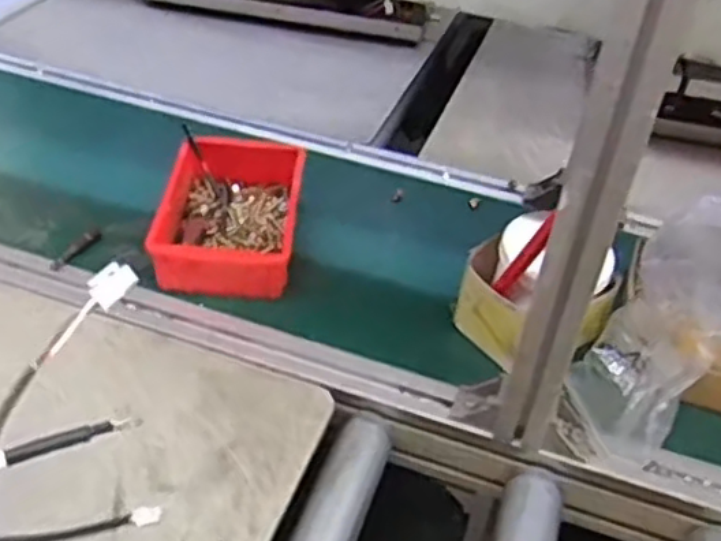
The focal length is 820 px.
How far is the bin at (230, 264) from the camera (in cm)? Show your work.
Opposite edges: (225, 137), (225, 297)
True size: about 16.5 cm
Size in the image = 297 - 137 = 160 px
Depth = focal length * true size / size in the image = 820 * 16.5 / 160 = 84.6 cm
